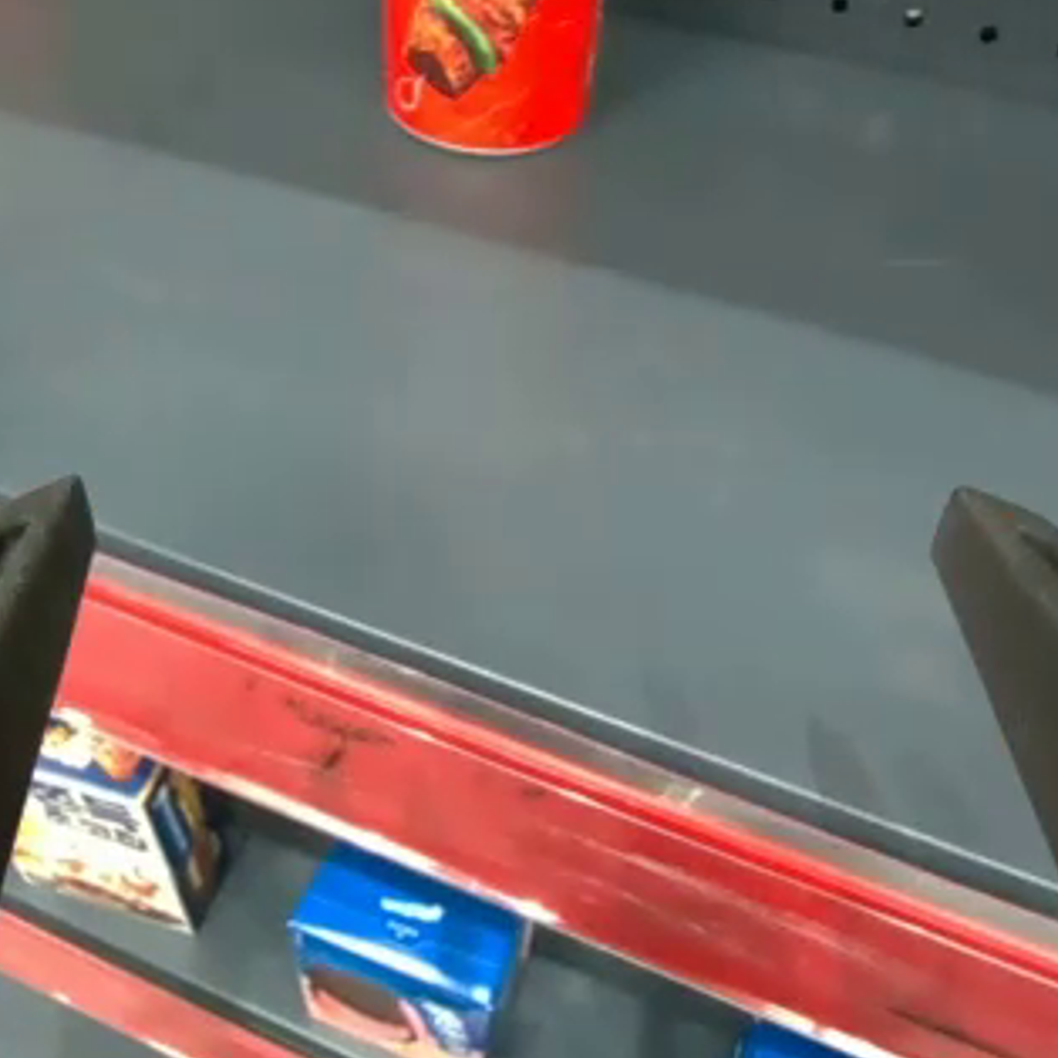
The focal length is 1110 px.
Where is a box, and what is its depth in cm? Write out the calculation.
Pixel: (416, 951)
Opposite edges: (296, 919), (504, 1004)
Size in the image = √((504 - 296)² + (1004 - 919)²) = 225 px
Physical size ≈ 9.6 cm
Distance from the camera = focal length × physical size / size in the image = 1110 × 9.6 / 225 = 47.4 cm
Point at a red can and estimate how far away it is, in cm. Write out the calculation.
Pixel: (490, 15)
Opposite edges: (385, 50), (594, 50)
Size in the image = 594 - 385 = 209 px
Physical size ≈ 6.7 cm
Distance from the camera = focal length × physical size / size in the image = 1110 × 6.7 / 209 = 35.6 cm
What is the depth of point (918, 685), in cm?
25.4
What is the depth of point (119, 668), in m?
0.276
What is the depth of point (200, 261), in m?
0.326
